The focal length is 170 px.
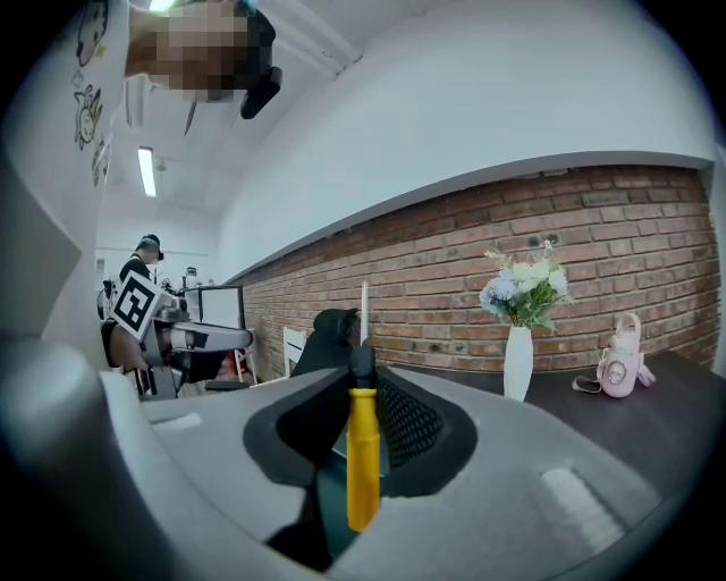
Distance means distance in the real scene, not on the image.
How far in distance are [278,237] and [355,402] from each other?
1.251 metres

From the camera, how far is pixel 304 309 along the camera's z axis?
1.138 m

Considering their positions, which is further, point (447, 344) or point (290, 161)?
point (290, 161)

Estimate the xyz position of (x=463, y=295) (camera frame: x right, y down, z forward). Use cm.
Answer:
(36.1, 4.3, 55.9)

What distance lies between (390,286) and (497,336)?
0.456 m

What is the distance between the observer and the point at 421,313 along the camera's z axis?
65.4 cm

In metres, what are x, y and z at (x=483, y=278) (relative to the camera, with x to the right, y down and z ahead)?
(0.417, -0.017, 0.517)

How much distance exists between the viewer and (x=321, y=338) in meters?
0.839

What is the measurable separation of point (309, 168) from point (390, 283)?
0.859 meters

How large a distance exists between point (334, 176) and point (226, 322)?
1.424 meters

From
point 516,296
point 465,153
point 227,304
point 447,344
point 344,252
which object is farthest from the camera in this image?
point 227,304

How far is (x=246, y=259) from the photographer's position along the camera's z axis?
62.90 inches

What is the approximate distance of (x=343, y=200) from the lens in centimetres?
73.5

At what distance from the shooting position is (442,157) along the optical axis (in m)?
0.462

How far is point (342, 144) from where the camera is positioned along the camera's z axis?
2.446ft

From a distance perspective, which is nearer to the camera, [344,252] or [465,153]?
[465,153]

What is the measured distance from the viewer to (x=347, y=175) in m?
0.718
